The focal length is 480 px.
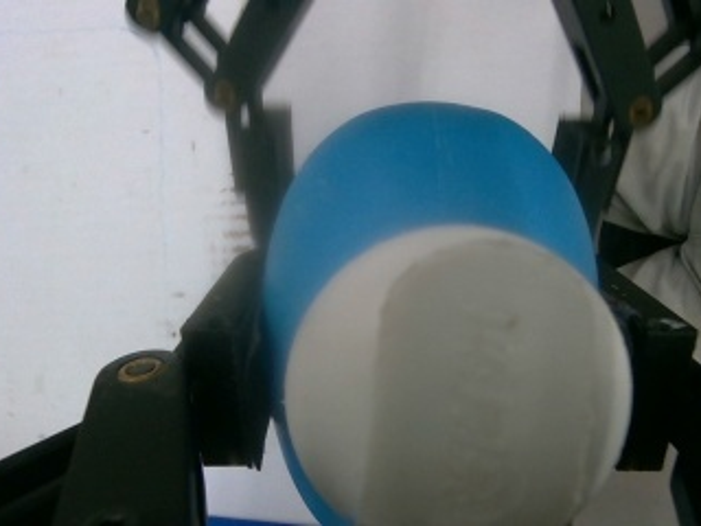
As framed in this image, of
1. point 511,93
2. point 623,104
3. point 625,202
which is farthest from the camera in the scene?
point 625,202

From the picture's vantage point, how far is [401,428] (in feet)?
0.214

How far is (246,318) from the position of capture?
0.260ft

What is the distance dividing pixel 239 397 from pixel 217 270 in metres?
0.297

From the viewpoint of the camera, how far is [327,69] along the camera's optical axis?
33.7 centimetres

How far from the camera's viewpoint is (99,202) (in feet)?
1.214

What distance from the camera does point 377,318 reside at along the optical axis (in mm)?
66

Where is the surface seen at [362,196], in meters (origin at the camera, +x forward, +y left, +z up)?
(0.076, -0.002, 0.011)

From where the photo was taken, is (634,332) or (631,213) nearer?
(634,332)

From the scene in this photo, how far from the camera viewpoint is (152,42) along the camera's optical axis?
35.3 cm

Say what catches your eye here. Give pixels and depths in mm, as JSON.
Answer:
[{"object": "white cap", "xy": [461, 384], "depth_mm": 65}, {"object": "bottle", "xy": [428, 220], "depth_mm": 70}]

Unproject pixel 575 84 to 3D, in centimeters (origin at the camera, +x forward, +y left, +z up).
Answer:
(31.6, -15.3, 12.1)

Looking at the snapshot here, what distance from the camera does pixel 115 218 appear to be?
0.369 metres

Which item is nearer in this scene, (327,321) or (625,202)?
(327,321)

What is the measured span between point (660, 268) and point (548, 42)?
11.25 inches

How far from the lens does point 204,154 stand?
0.355m

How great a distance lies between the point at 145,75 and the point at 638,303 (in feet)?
1.219

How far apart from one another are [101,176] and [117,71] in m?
0.079
